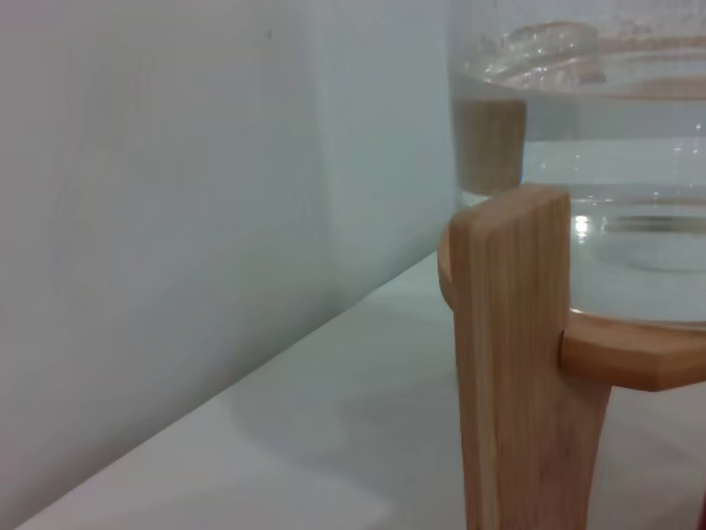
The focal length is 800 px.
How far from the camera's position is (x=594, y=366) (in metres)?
0.215

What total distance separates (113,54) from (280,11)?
0.096 metres

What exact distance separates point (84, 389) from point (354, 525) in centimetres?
13.4

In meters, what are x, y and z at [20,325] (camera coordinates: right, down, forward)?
(-0.131, 0.024, 0.322)

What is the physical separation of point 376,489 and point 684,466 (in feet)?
0.401

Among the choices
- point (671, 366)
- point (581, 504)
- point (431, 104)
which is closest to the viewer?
point (671, 366)

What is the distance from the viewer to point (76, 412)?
1.153 feet

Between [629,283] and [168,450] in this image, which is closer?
[629,283]

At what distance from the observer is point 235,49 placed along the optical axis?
37.5 cm

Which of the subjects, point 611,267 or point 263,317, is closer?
point 611,267

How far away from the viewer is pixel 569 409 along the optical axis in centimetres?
23.2

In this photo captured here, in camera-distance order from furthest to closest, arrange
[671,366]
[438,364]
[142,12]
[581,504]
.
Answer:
1. [438,364]
2. [142,12]
3. [581,504]
4. [671,366]

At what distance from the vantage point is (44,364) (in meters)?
0.334

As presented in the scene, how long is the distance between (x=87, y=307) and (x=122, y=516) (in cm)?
8.8

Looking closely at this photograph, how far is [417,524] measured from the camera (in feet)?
0.987

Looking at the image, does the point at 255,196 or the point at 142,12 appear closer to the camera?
the point at 142,12

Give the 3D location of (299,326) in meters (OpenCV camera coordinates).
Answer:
(-0.031, 0.035, 0.454)

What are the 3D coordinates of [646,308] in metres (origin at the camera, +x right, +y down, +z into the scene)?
(0.081, 0.012, 0.221)

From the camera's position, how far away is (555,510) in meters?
0.242

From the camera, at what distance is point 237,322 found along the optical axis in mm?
415

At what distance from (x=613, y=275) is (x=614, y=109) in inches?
1.81

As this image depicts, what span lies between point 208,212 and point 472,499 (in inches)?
8.16

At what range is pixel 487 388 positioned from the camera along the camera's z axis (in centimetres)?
20.9
